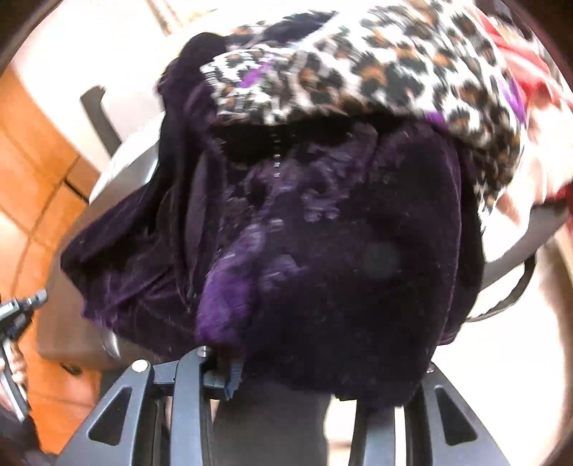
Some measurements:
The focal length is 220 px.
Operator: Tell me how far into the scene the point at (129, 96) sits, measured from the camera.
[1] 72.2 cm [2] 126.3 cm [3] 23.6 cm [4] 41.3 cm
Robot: 1
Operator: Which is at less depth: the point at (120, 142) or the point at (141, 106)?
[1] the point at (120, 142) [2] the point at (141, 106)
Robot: 2
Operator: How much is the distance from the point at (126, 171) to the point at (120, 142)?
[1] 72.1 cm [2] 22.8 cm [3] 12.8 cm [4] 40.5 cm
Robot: 1
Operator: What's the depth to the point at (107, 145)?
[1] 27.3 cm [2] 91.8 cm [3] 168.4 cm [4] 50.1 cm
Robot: 2
